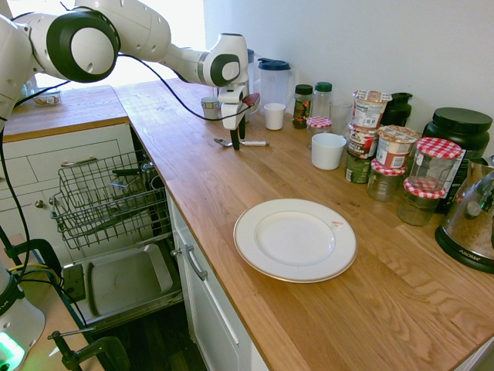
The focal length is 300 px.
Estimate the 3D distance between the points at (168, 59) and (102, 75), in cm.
32.9
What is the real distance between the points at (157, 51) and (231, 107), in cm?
29.3
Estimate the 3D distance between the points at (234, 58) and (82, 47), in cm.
43.7
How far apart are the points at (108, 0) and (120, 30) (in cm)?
4.8
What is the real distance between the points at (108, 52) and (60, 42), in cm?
6.7
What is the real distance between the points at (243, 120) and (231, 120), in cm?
15.2
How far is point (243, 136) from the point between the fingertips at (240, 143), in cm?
4.1
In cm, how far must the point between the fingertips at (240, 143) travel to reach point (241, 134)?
4.3
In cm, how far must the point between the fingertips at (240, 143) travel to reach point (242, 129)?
5.3
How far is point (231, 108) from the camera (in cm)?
87.6
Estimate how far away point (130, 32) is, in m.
0.56
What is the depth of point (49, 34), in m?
0.44
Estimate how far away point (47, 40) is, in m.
0.45
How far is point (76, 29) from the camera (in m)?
0.44
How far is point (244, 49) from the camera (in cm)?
84.7
